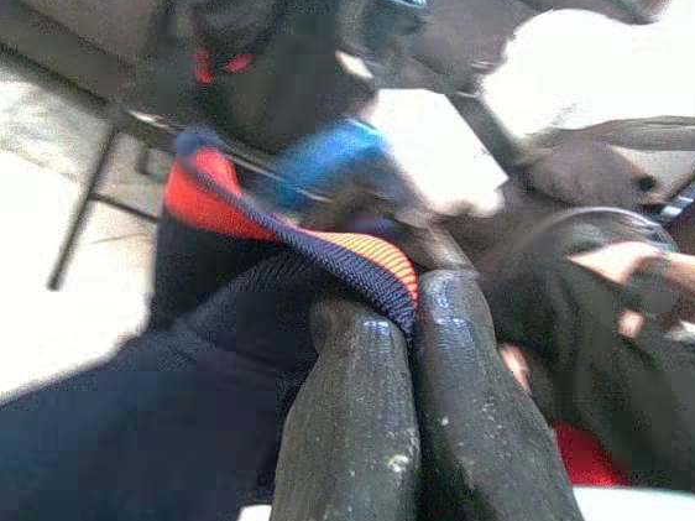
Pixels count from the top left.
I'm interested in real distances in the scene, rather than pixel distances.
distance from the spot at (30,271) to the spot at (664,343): 96.6 centimeters
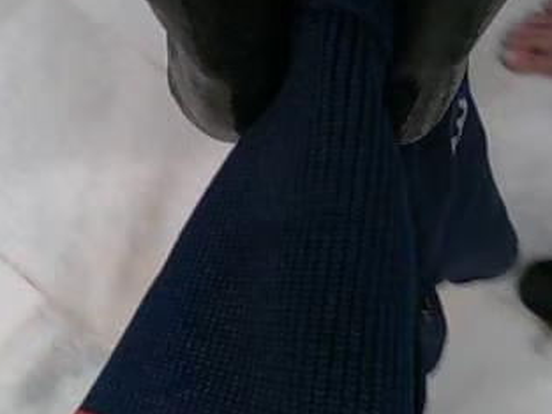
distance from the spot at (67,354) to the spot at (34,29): 40.2 centimeters
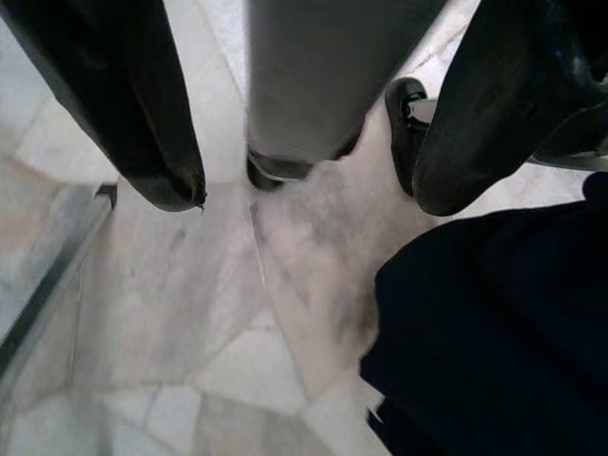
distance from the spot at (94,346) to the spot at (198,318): 16.3 centimeters
